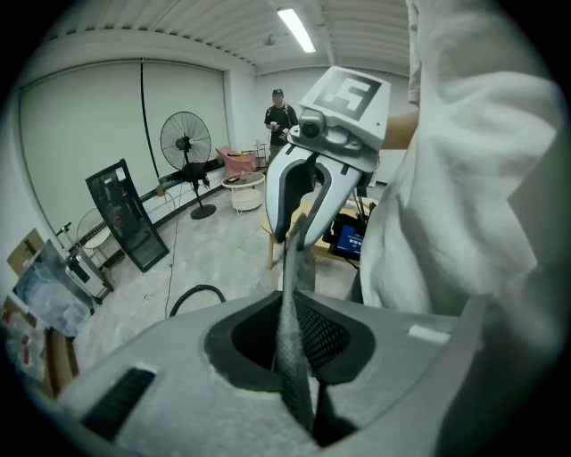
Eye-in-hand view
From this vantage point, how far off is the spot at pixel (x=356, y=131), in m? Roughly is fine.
0.11 metres from the camera.
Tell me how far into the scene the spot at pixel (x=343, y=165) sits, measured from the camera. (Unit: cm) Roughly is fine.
Depth: 13 centimetres.
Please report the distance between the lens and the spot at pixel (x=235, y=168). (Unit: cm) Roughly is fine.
238 centimetres or so.
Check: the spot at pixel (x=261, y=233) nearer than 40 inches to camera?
No.
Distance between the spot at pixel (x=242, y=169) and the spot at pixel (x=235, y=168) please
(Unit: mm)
Just about 140 millimetres.
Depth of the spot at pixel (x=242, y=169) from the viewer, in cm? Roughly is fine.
Depth: 241 centimetres.
